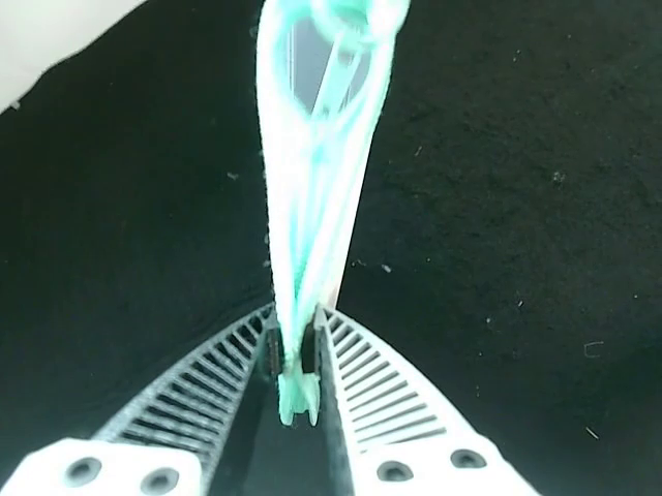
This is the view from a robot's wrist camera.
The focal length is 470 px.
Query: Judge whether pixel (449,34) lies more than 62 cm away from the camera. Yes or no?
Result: no
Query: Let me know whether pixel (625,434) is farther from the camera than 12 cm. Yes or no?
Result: yes
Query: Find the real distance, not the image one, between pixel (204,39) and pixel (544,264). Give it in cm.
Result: 32.2
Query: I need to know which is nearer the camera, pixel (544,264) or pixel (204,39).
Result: pixel (544,264)
